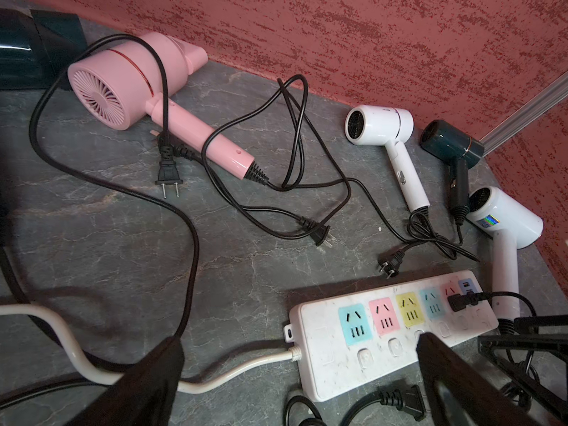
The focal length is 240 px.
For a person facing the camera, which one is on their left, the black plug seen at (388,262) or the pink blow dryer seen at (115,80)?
the black plug
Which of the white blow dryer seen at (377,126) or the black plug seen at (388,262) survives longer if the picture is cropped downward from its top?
the black plug
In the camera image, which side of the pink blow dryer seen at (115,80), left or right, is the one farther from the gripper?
left
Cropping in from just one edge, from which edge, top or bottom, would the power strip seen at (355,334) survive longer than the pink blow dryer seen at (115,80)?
top
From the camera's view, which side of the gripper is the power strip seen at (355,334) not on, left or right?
left
